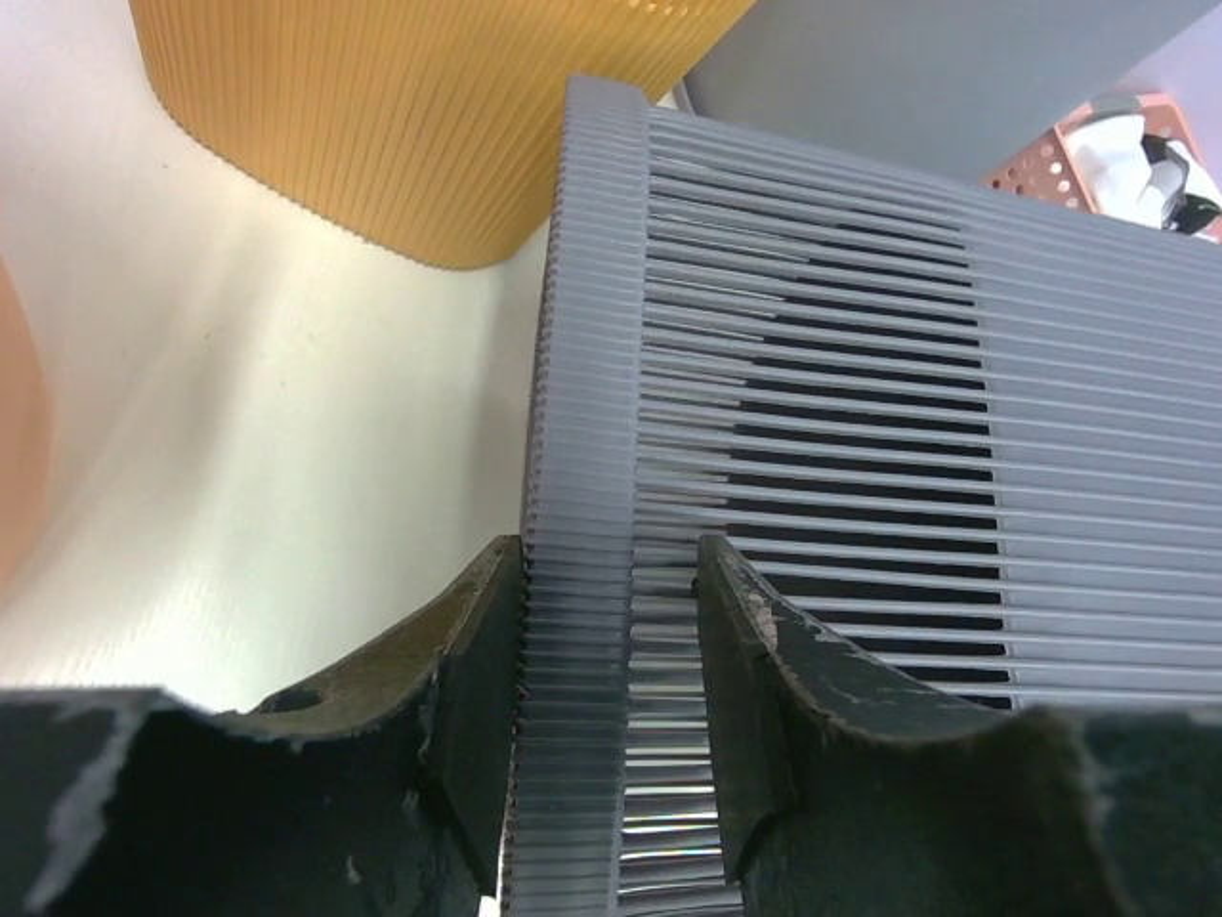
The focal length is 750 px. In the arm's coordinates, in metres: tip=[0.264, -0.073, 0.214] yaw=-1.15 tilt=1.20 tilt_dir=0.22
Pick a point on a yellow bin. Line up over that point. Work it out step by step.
Yellow bin: at (401, 115)
Spot straight below the gripper: (611, 553)
Gap right in the picture ≈ -0.031 m
Gap up in the picture ≈ 0.179 m
Picture right, in the arm's axes = (cos(yaw), sin(yaw)) = (cos(-1.15), sin(-1.15)) = (0.408, -0.913)
Picture up, in the arm's axes = (-sin(yaw), cos(yaw)) = (0.913, 0.408)
Move = gap right · picture right + gap up · picture up = -0.031 · (0.408, -0.913) + 0.179 · (0.913, 0.408) = (0.151, 0.101) m
Target = tip + move = (0.264, -0.073) + (0.151, 0.101) = (0.415, 0.028) m
Distance to move = √(0.151² + 0.101²) = 0.182 m
Already lined up (within 0.02 m)? 0.182 ≥ 0.02, so no
